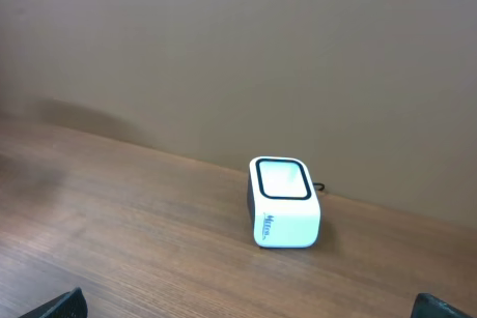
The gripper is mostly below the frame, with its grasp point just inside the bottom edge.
[INFO] forward TCP travel left to the white box-shaped barcode scanner: 32.6 centimetres.
[INFO] the white box-shaped barcode scanner side relative to gripper (left/right): Right.
